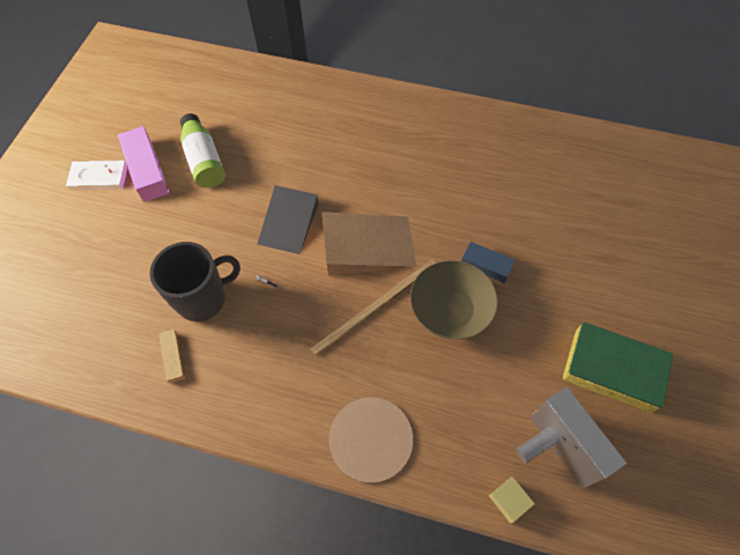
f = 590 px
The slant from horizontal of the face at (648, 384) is 0°.
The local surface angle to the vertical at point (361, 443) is 90°.
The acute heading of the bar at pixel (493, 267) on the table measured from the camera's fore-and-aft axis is 62°.
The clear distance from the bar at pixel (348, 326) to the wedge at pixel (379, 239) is 7 mm.
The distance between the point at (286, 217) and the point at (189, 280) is 161 mm.
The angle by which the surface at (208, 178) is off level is 90°.
